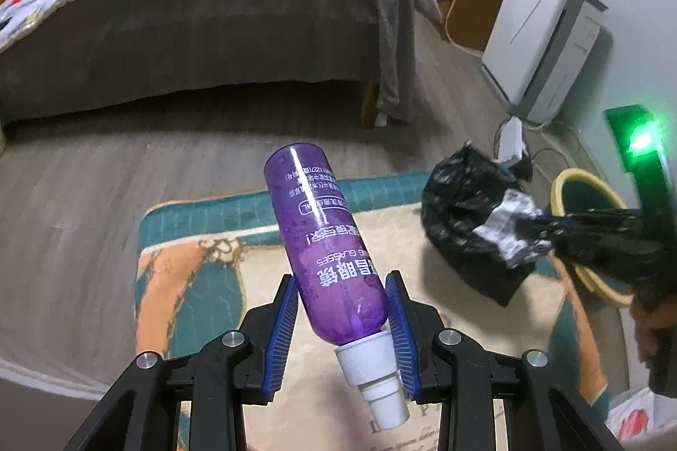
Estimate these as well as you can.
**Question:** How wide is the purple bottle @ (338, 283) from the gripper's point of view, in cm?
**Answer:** 3.0 cm

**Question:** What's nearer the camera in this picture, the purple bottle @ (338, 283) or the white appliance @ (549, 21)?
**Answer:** the purple bottle

